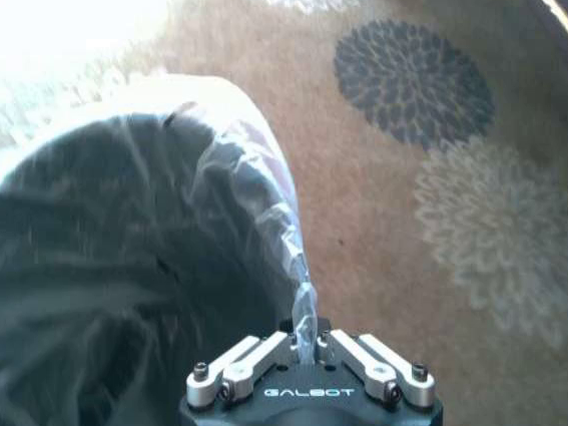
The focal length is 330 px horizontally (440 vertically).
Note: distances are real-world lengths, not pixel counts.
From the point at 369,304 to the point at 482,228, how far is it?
0.235m

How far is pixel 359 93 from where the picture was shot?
2.276 feet

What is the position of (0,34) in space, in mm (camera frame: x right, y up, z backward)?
(-606, 285, -692)

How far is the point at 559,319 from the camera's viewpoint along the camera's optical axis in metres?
0.470

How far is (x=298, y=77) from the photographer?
70.6 centimetres

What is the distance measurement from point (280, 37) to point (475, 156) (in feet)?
1.526

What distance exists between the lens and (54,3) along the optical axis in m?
0.766

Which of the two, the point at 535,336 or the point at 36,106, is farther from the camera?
the point at 36,106

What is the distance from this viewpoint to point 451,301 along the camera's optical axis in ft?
1.557

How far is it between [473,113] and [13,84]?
3.022ft

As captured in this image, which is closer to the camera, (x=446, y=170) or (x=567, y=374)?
(x=567, y=374)

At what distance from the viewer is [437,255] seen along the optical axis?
51.2 cm

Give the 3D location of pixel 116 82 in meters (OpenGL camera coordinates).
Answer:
(-0.341, 0.198, -0.660)

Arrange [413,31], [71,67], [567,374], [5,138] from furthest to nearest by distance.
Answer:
[413,31] → [71,67] → [5,138] → [567,374]

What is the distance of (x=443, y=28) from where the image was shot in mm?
840

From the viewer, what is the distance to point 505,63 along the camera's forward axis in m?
0.775

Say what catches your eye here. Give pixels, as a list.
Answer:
- bag [302, 307]

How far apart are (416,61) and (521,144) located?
258 mm
